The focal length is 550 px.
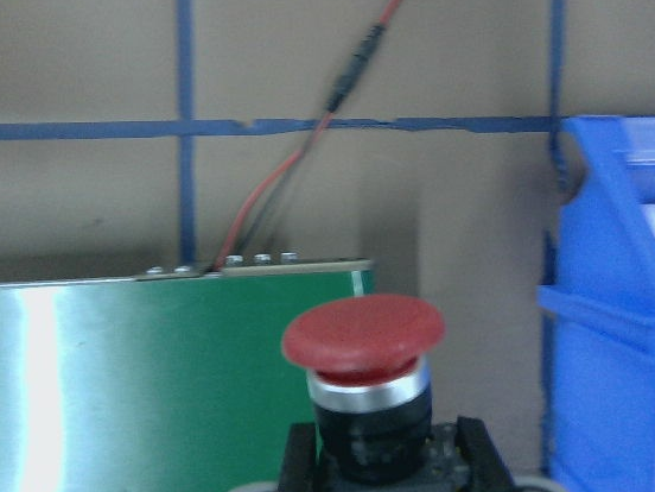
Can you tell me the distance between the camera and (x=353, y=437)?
0.428 ft

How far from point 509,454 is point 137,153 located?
0.33 metres

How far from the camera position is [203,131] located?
0.36m

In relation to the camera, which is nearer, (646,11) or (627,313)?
(627,313)

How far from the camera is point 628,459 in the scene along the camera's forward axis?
11.01 inches

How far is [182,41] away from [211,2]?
31mm

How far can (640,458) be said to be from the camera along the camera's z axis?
26.9 centimetres

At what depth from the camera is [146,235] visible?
36.6cm

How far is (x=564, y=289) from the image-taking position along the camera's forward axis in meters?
0.36

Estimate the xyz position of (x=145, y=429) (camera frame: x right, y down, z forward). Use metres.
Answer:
(-0.100, 0.101, 0.304)

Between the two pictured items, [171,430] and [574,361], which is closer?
[171,430]

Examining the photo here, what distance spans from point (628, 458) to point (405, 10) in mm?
297

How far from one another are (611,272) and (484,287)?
0.301 feet

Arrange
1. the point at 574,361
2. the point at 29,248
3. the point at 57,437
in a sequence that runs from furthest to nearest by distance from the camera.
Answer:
the point at 29,248, the point at 574,361, the point at 57,437

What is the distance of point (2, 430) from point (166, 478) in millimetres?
90

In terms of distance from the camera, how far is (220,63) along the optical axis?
36.1cm

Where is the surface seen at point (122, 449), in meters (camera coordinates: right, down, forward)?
(-0.112, 0.111, 0.303)

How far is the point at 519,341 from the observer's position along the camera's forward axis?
0.38 metres

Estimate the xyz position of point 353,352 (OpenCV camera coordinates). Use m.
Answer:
(0.006, 0.025, 0.130)

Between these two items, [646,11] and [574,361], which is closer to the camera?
[574,361]

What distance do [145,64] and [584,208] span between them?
29.0 centimetres

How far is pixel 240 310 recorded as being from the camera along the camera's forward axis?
0.999 feet

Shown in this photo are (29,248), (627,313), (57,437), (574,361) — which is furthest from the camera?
(29,248)
